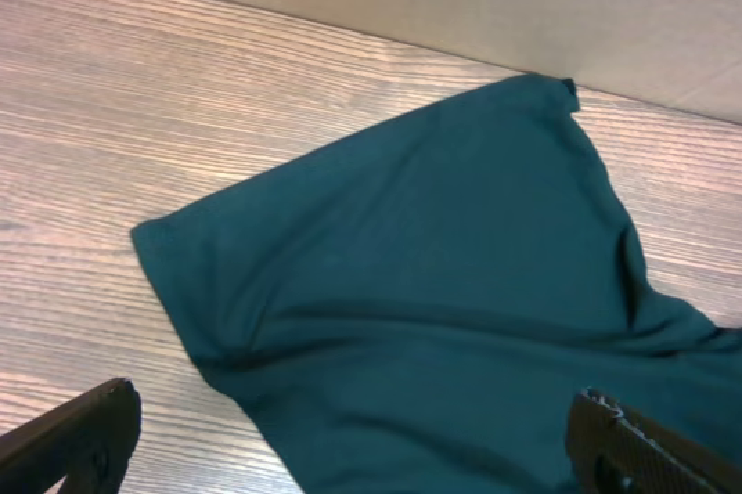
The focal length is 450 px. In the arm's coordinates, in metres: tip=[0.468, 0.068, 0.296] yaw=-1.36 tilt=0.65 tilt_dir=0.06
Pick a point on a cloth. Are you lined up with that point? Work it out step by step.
Cloth: at (402, 287)
Going straight down, the gripper lands at: (316, 349)
Error right in the picture ≈ 0.076 m
Error up in the picture ≈ 0.055 m
Picture right, in the arm's axes = (cos(yaw), sin(yaw)) = (cos(-1.36), sin(-1.36)) = (0.209, -0.978)
Picture up, in the arm's axes = (-sin(yaw), cos(yaw)) = (0.978, 0.209)
Move = error right · picture right + error up · picture up = 0.076 · (0.209, -0.978) + 0.055 · (0.978, 0.209) = (0.070, -0.063) m
New position = tip + move = (0.468, 0.068) + (0.070, -0.063) = (0.538, 0.005) m
Length of the move = √(0.070² + (-0.063)²) = 0.094 m
Lined up (within 0.02 m)? 0.094 ≥ 0.02, so no
